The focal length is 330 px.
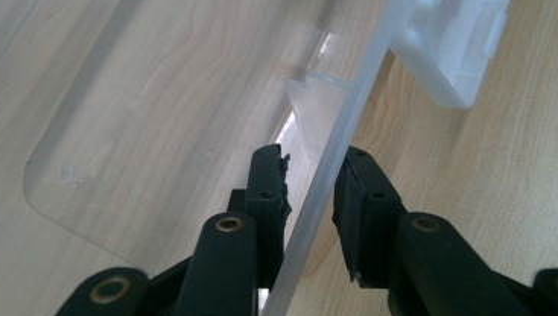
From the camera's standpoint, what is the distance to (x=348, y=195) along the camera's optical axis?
0.09 metres

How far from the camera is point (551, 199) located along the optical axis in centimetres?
15.7

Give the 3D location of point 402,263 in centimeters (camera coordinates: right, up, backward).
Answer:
(2.6, -2.2, -7.0)

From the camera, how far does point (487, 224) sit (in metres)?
0.16

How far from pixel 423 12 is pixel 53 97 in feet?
0.73

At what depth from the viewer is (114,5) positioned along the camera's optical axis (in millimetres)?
222

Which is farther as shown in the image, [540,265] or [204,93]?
[204,93]

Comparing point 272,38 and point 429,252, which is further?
point 272,38

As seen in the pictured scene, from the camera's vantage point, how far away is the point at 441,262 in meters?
0.06

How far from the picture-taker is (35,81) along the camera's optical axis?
0.22 meters

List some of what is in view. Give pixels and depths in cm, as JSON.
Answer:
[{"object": "white latch", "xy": [450, 35], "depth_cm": 11.6}]

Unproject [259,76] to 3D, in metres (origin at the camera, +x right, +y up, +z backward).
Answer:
(-0.012, 0.048, -0.194)

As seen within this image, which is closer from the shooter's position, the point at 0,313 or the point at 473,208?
the point at 473,208

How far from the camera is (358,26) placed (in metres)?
0.19

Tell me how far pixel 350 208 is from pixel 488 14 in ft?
0.34

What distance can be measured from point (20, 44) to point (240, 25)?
0.16 metres

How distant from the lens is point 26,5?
234 mm

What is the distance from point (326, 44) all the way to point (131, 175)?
0.452 feet
